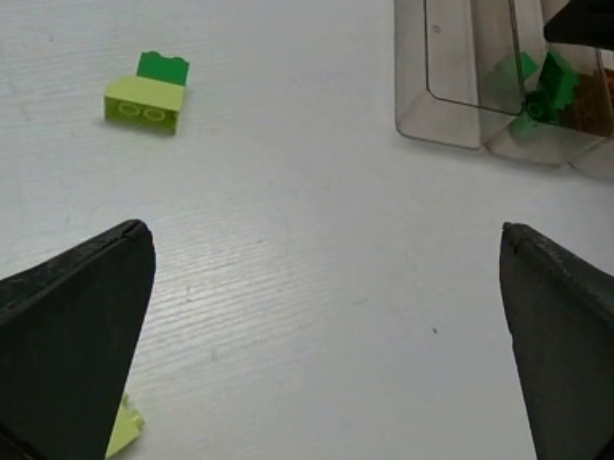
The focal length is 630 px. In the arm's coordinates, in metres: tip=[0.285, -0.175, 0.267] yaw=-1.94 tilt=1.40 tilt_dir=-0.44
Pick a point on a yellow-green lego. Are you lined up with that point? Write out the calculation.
Yellow-green lego: pixel (129, 422)
Where the gripper would land, going straight down: (184, 394)
Error right in the image ≈ -0.030 m
Error up in the image ≈ -0.020 m
Image right, in the arm's axes = (cos(yaw), sin(yaw)) = (cos(-1.94), sin(-1.94)) = (-0.361, -0.933)
Image up, in the arm's axes = (-sin(yaw), cos(yaw)) = (0.933, -0.361)
Move = error right × image right + error up × image up = -0.030 × (-0.361, -0.933) + (-0.020) × (0.933, -0.361) = (-0.008, 0.035) m
Target = tip + move = (0.285, -0.175) + (-0.008, 0.035) = (0.277, -0.140) m
Length of the move = √((-0.008)² + 0.035²) = 0.036 m
Lined up (within 0.02 m)? 0.036 ≥ 0.02, so no
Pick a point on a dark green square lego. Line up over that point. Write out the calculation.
Dark green square lego: pixel (155, 66)
Where the gripper would land, going straight down: (184, 394)
Error right in the image ≈ -0.049 m
Error up in the image ≈ 0.196 m
Image right, in the arm's axes = (cos(yaw), sin(yaw)) = (cos(-1.94), sin(-1.94)) = (-0.361, -0.933)
Image up, in the arm's axes = (-sin(yaw), cos(yaw)) = (0.933, -0.361)
Move = error right × image right + error up × image up = -0.049 × (-0.361, -0.933) + 0.196 × (0.933, -0.361) = (0.201, -0.025) m
Target = tip + move = (0.285, -0.175) + (0.201, -0.025) = (0.486, -0.200) m
Length of the move = √(0.201² + (-0.025)²) = 0.203 m
Lined up already (within 0.02 m)? 0.203 ≥ 0.02, so no
